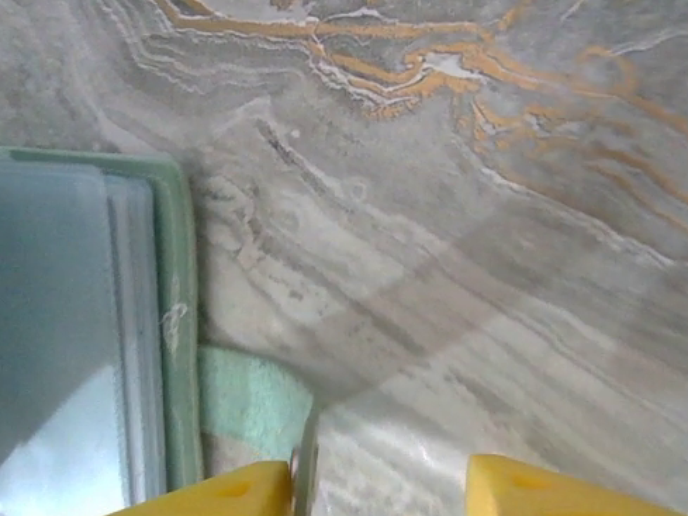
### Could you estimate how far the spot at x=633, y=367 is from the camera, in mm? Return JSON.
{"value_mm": 88}

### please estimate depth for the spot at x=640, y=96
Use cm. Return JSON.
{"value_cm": 8.2}

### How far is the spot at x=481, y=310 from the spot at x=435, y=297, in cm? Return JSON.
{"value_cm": 0.9}

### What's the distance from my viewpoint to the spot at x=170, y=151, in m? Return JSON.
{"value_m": 0.122}

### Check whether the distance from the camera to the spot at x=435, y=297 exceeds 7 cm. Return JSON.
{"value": true}

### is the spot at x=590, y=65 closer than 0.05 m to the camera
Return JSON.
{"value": false}

